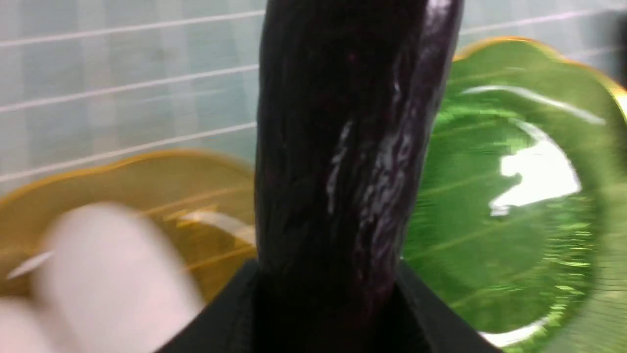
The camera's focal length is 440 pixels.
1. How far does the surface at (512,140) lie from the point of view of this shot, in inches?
13.9 inches
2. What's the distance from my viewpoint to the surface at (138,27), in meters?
0.295 meters
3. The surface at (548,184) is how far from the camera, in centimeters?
35.4 centimeters
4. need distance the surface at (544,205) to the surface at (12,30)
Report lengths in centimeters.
39.1 centimeters
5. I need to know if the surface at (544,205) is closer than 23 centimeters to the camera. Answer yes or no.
No
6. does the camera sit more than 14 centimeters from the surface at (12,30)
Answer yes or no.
Yes
